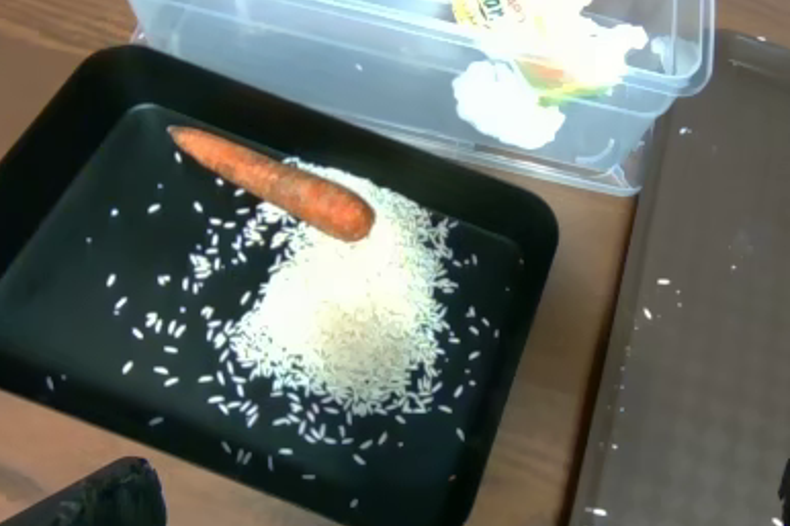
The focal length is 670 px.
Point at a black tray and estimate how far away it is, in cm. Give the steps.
Pixel: (3, 314)
Edge pixels: (162, 449), (296, 105)
Size in the image = √((296 − 162)² + (449 − 105)²) = 369 px
Actual size ≈ 18.8 cm
Depth = focal length × actual size / size in the image = 670 × 18.8 / 369 = 34.1 cm
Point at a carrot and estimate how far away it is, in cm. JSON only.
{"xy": [285, 185], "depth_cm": 35.5}
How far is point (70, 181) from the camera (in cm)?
36.0
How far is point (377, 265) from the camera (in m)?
0.366
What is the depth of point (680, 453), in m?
0.348
